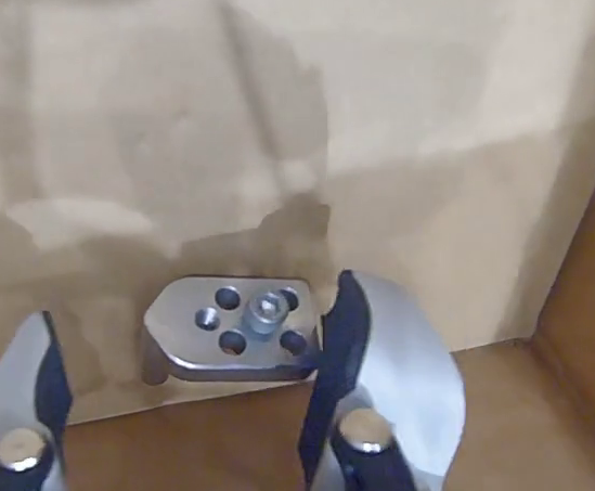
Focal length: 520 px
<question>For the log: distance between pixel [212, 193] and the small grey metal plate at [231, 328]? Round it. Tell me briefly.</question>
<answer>The distance separating pixel [212, 193] and the small grey metal plate at [231, 328] is roughly 3 cm.</answer>
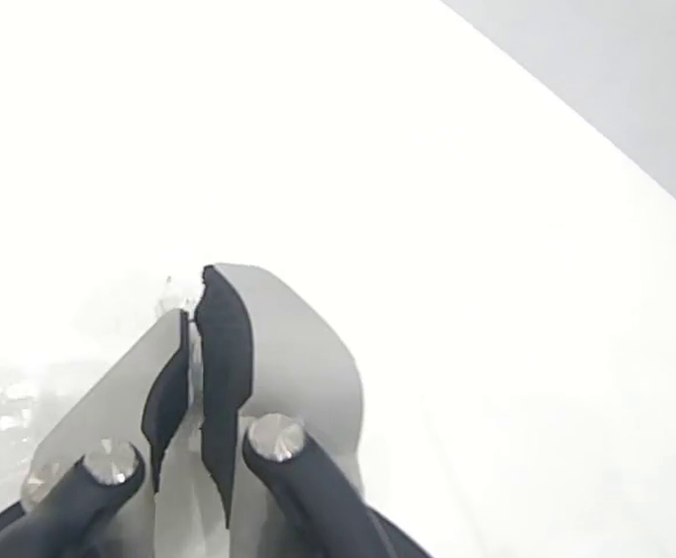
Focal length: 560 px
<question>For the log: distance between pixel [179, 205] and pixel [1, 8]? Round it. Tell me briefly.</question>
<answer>The distance separating pixel [179, 205] and pixel [1, 8] is roughly 7 cm.</answer>
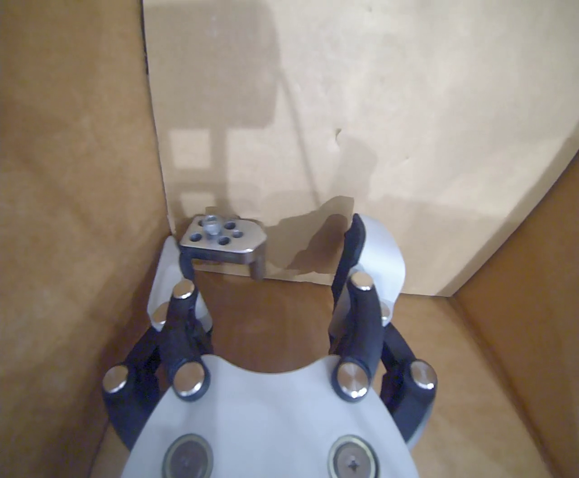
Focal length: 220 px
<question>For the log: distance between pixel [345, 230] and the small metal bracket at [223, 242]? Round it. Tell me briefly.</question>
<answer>The distance separating pixel [345, 230] and the small metal bracket at [223, 242] is roughly 7 cm.</answer>
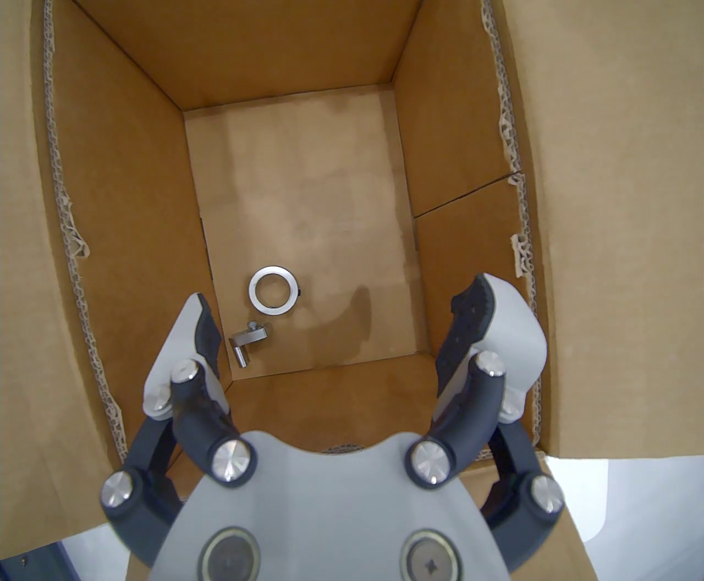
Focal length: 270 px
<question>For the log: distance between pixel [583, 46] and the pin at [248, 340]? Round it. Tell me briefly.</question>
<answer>The distance separating pixel [583, 46] and the pin at [248, 340] is roughly 30 cm.</answer>
